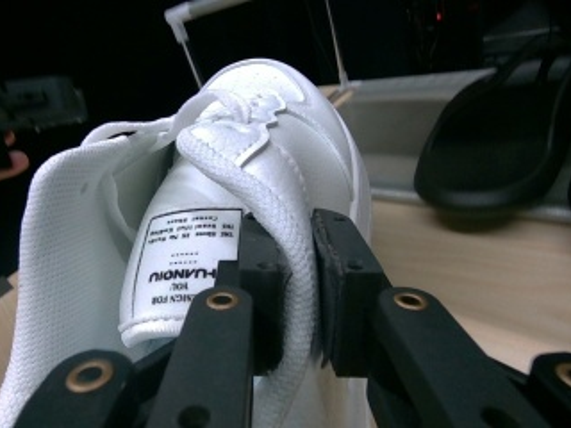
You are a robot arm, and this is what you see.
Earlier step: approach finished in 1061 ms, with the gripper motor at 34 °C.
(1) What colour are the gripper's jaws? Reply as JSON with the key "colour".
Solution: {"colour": "black"}
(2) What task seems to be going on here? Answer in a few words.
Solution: Gripping or handling a shoe
(3) If I'm looking through this camera, how far away is pixel <488, 175> (millimetres)? Number only.
Solution: 271
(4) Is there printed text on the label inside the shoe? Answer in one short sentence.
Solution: Yes, the label has printed text on it.
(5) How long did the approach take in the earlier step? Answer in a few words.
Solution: 1061 ms
